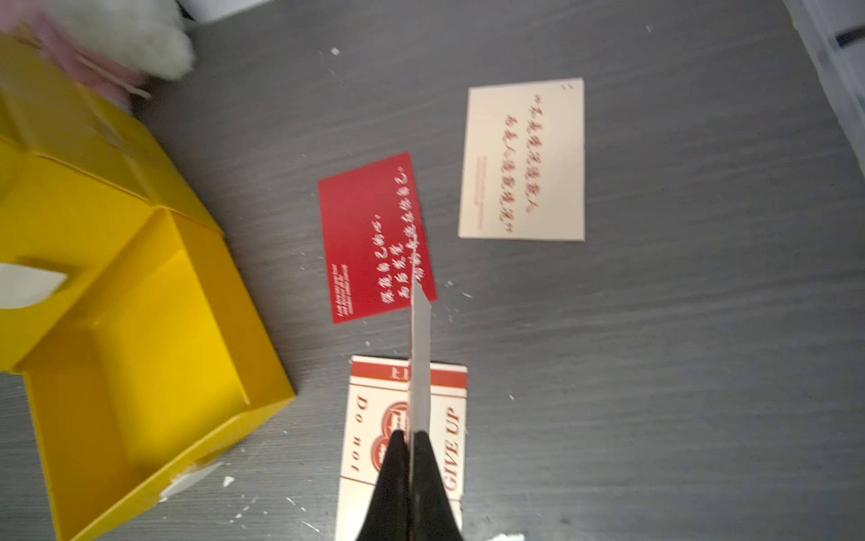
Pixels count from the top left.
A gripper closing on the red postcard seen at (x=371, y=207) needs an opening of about 0.098 metres.
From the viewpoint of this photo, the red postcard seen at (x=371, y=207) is 0.291 metres away.
